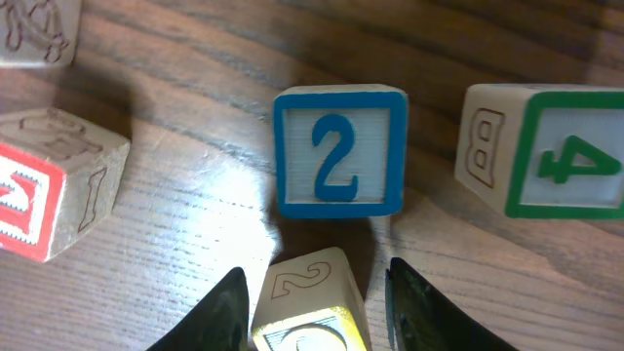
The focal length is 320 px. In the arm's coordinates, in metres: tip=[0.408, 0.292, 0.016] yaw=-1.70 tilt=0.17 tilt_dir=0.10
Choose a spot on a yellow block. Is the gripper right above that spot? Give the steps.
Yellow block: at (311, 298)
Going straight down, the gripper lands at: (308, 290)
Gap right in the picture ≈ 0.001 m
Gap up in the picture ≈ 0.003 m
Picture right, in the arm's axes = (cos(yaw), sin(yaw)) = (cos(-1.70), sin(-1.70)) = (-0.129, -0.992)
Picture up, in the arm's axes = (-sin(yaw), cos(yaw)) = (0.992, -0.129)
Move = gap right × picture right + gap up × picture up = 0.001 × (-0.129, -0.992) + 0.003 × (0.992, -0.129) = (0.003, -0.001) m
Target = tip + move = (0.408, 0.292) + (0.003, -0.001) = (0.411, 0.291) m
Length of the move = √(0.003² + (-0.001)²) = 0.003 m
Lined up (within 0.02 m)? 0.003 < 0.02, so yes
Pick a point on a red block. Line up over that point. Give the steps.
Red block: at (44, 199)
Going straight down, the gripper lands at: (308, 290)
Gap right in the picture ≈ -0.067 m
Gap up in the picture ≈ 0.032 m
Picture right, in the arm's axes = (cos(yaw), sin(yaw)) = (cos(-1.70), sin(-1.70)) = (-0.129, -0.992)
Picture up, in the arm's axes = (-sin(yaw), cos(yaw)) = (0.992, -0.129)
Move = gap right × picture right + gap up × picture up = -0.067 × (-0.129, -0.992) + 0.032 × (0.992, -0.129) = (0.040, 0.062) m
Target = tip + move = (0.408, 0.292) + (0.040, 0.062) = (0.448, 0.354) m
Length of the move = √(0.040² + 0.062²) = 0.074 m
Lined up to begin with (within 0.02 m)? 0.074 ≥ 0.02, so no
